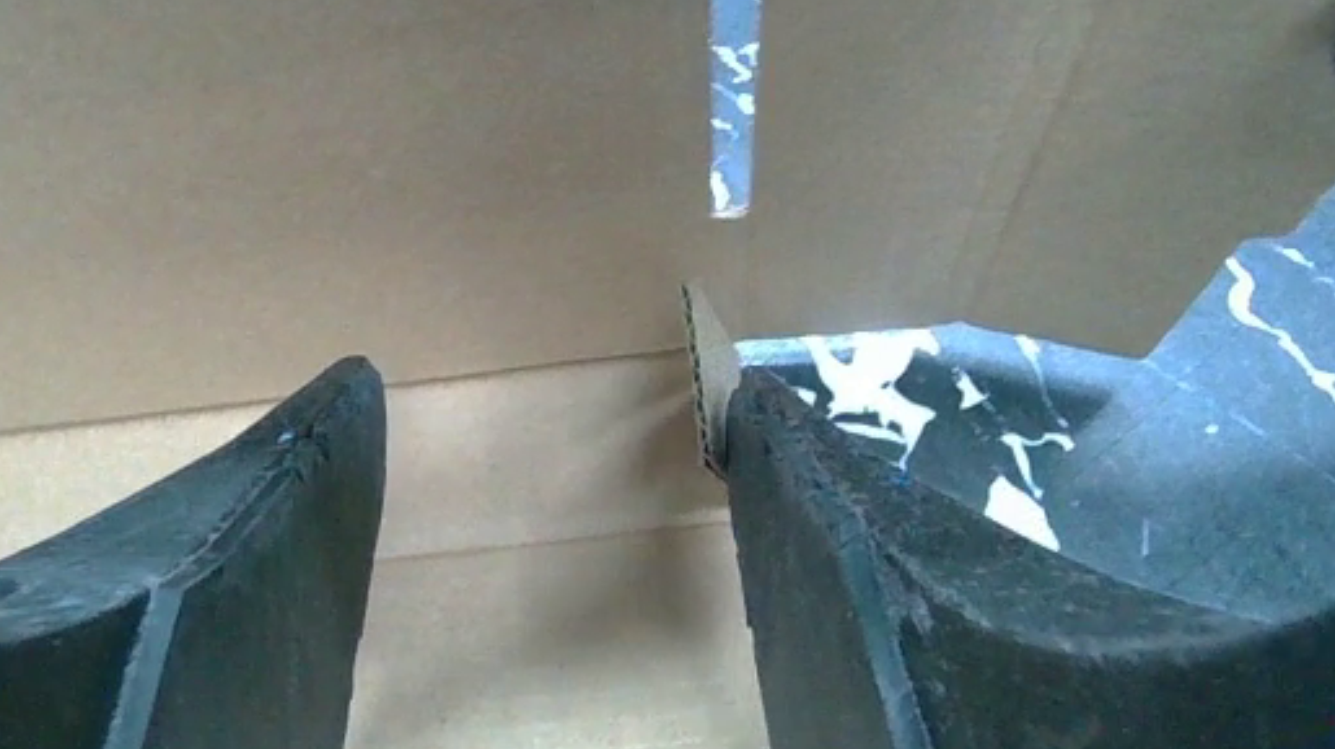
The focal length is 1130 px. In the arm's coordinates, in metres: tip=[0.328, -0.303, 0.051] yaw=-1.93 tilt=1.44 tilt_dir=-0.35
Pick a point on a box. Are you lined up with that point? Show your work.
Box: pixel (110, 66)
Going straight down, the gripper lands at: (571, 482)
Gap right in the picture ~ -0.040 m
Gap up in the picture ~ 0.014 m
Picture right, in the arm's axes = (cos(yaw), sin(yaw)) = (cos(-1.93), sin(-1.93)) = (-0.352, -0.936)
Picture up, in the arm's axes = (-sin(yaw), cos(yaw)) = (0.936, -0.352)
Move = gap right * picture right + gap up * picture up = -0.040 * (-0.352, -0.936) + 0.014 * (0.936, -0.352) = (0.027, 0.033) m
Target = tip + move = (0.328, -0.303) + (0.027, 0.033) = (0.355, -0.270) m
Distance to move = sqrt(0.027**2 + 0.033**2) = 0.043 m
Lined up (within 0.02 m)? 0.043 >= 0.02, so no
